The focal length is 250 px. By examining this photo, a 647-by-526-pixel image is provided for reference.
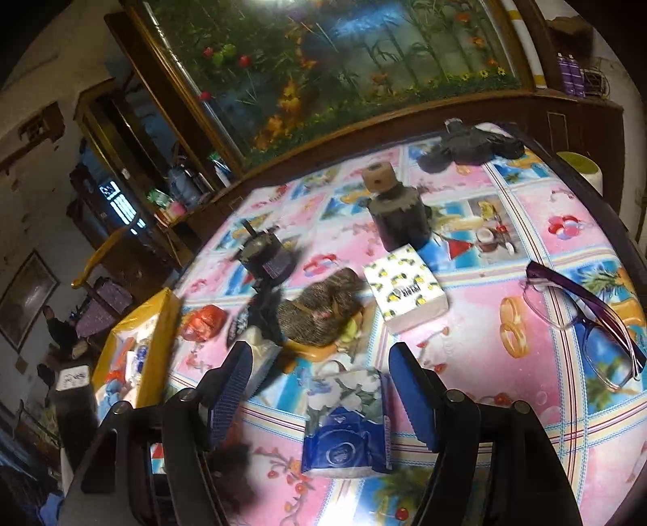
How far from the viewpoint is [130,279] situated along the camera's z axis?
0.858 m

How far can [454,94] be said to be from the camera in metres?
0.815

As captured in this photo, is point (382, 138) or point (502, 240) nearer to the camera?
point (502, 240)

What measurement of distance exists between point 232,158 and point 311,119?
1.949ft

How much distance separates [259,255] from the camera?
0.301 metres

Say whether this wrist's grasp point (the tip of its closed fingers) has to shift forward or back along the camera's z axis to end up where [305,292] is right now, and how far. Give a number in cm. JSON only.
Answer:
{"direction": "forward", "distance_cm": 8.9}

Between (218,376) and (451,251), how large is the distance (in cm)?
23.4

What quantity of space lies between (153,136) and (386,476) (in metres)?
2.811

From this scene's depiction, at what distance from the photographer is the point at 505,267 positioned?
0.590ft

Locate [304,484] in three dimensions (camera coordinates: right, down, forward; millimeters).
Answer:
(-11, 149, 135)

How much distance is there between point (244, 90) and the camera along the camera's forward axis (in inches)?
43.39

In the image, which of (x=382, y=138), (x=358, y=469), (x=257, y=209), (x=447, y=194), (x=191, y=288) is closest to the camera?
(x=358, y=469)

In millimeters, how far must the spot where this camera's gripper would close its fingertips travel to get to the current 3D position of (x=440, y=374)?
94

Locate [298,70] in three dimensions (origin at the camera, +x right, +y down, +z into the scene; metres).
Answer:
(-0.109, -1.091, 0.953)

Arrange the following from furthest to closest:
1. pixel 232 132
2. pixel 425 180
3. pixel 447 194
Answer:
pixel 232 132 > pixel 425 180 > pixel 447 194

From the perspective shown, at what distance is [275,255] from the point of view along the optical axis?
0.311 metres

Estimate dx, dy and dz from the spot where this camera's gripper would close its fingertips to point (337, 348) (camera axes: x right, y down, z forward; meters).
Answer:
(0.015, 0.025, 0.086)

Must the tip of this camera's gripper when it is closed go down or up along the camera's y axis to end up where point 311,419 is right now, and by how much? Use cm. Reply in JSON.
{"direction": "down", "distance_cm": 5.8}

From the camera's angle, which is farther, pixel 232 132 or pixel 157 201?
pixel 157 201

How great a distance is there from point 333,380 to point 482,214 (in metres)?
0.244

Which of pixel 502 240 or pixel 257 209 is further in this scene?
pixel 257 209

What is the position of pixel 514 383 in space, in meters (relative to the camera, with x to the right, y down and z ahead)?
(0.131, 0.069, 0.117)

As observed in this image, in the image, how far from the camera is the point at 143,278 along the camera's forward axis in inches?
35.69

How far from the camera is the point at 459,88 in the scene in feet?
2.566

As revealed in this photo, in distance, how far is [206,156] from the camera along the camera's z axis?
4.953 feet

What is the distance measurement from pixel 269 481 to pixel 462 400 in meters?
0.166

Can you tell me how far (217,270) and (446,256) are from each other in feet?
1.390
